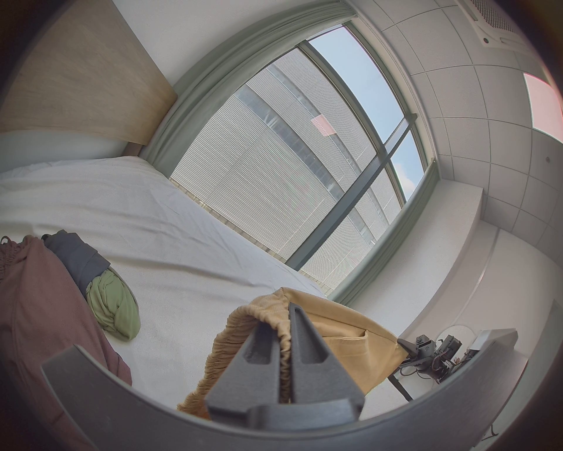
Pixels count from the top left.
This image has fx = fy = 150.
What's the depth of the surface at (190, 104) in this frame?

The z-distance from the camera to the surface at (190, 104) is 708 mm.

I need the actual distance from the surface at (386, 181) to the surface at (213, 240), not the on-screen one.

The distance separating the surface at (386, 181) and the surface at (213, 240) is roughly 1975 mm.

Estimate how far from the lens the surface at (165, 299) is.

Measured from the camera, the surface at (165, 299) is 290 mm away.

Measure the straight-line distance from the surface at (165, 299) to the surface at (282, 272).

The direct distance between the surface at (165, 299) and the surface at (282, 272) works out to 905 mm.

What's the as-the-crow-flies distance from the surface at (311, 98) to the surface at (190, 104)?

The surface at (190, 104) lies at a distance from the surface at (311, 98) of about 984 mm.

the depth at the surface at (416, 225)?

The surface at (416, 225) is at a depth of 1761 mm.

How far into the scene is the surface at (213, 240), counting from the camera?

The surface at (213, 240) lies at roughly 740 mm from the camera.

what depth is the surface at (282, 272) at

The distance between the lens and the surface at (282, 272) is 1129 mm.

